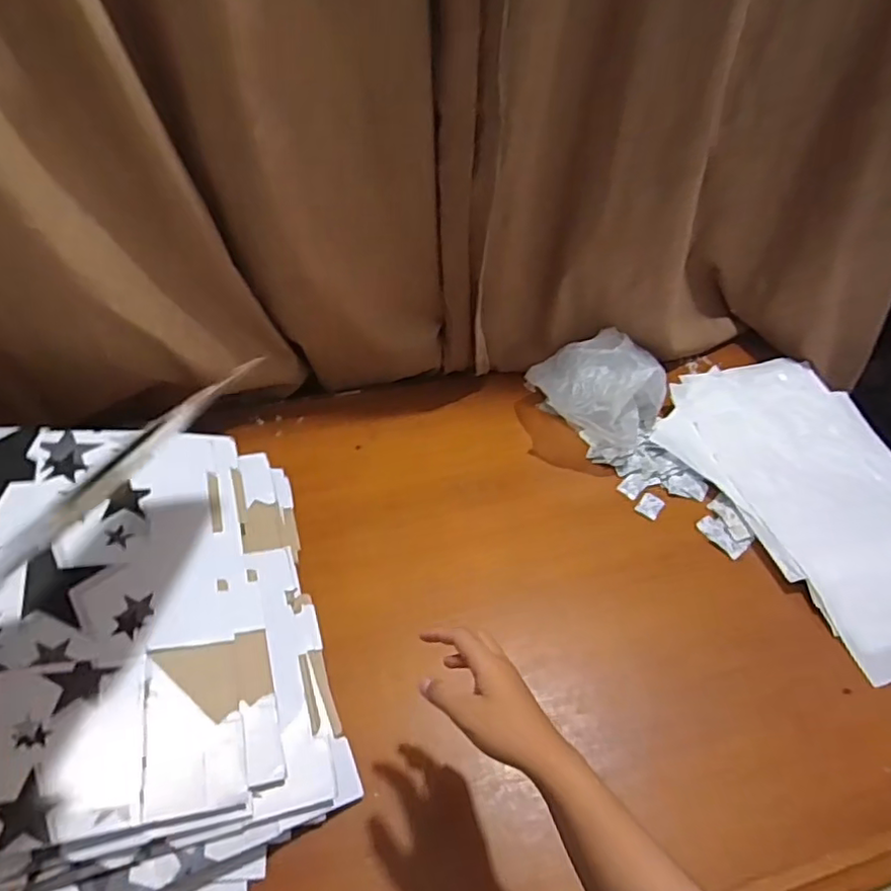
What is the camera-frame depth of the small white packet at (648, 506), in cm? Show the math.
Edges: (639, 499), (660, 513)
True size parallel to the image plane ≈ 3.5 cm
Size in pixels = √((660 − 639)² + (513 − 499)²) = 25 px
Focal length ≈ 620 px
Distance = focal length × true size ÷ size in pixels = 620 × 3.5 ÷ 25 = 86.8 cm
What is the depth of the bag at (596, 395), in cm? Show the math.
Edges: (561, 347), (644, 441)
True size parallel to the image plane ≈ 18.9 cm
Size in pixels = √((644 − 561)² + (441 − 347)²) = 125 px
Distance = focal length × true size ÷ size in pixels = 620 × 18.9 ÷ 125 = 93.7 cm
